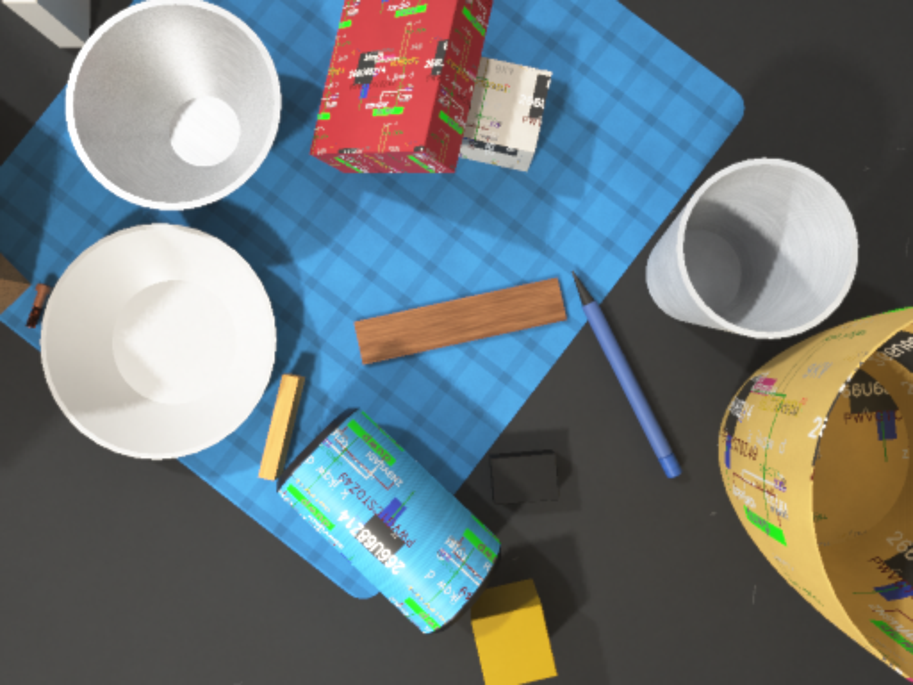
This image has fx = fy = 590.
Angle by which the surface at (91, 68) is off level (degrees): 56°
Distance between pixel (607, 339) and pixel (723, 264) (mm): 90 millimetres
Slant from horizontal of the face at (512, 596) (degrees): 90°
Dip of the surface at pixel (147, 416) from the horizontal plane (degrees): 33°
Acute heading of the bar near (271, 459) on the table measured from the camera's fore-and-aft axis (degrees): 14°
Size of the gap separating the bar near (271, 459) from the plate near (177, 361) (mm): 9 millimetres
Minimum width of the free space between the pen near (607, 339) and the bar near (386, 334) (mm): 10 millimetres
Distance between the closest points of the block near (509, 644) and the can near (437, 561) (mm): 12 millimetres
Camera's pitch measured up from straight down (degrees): 2°
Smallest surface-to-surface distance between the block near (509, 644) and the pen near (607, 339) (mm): 106 millimetres
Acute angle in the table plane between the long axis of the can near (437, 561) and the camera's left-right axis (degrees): 43°
